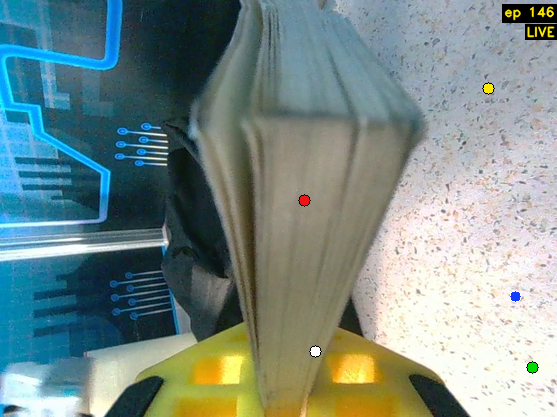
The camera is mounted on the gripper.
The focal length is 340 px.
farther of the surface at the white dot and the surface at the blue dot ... the surface at the blue dot
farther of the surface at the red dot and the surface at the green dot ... the surface at the green dot
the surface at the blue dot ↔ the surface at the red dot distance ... 18.8 cm
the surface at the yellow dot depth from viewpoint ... 18.9 cm
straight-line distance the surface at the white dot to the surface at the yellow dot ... 19.6 cm
